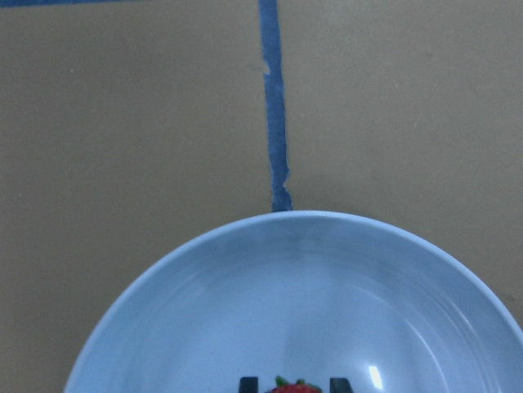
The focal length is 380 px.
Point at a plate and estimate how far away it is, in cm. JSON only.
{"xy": [302, 278], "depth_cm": 17.8}
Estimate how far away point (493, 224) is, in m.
0.182
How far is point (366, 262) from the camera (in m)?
0.174
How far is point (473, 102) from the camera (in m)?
0.188
